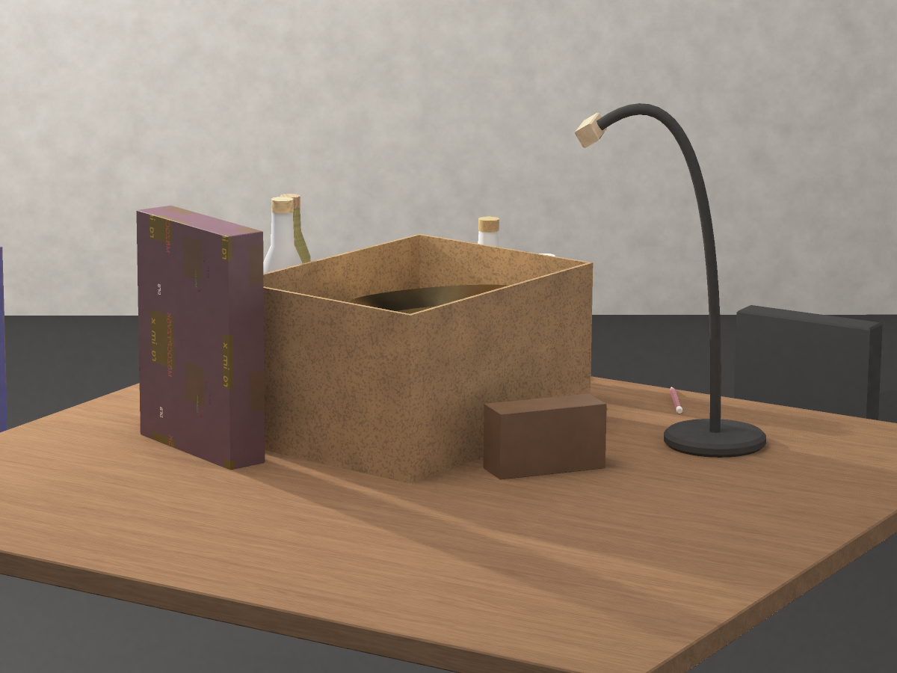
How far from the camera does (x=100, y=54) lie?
7.192m

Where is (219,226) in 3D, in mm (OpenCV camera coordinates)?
(-294, -141, 3768)

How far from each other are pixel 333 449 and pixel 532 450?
0.852 feet

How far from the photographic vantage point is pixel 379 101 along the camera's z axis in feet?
23.772

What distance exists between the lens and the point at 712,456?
3857 millimetres

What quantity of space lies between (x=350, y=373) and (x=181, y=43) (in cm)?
355.9

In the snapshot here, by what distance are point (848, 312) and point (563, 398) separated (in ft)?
12.190

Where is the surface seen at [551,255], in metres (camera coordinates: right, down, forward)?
(0.146, -0.115, 4.160)

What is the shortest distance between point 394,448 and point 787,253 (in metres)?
3.772

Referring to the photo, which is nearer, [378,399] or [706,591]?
[706,591]

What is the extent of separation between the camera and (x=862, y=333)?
6.201 m

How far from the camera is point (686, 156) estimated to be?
3.829 m

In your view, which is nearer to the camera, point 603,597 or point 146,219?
point 603,597

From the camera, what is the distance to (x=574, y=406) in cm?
376.9

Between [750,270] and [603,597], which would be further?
[750,270]

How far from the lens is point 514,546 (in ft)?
11.418

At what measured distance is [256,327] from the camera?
148.28 inches
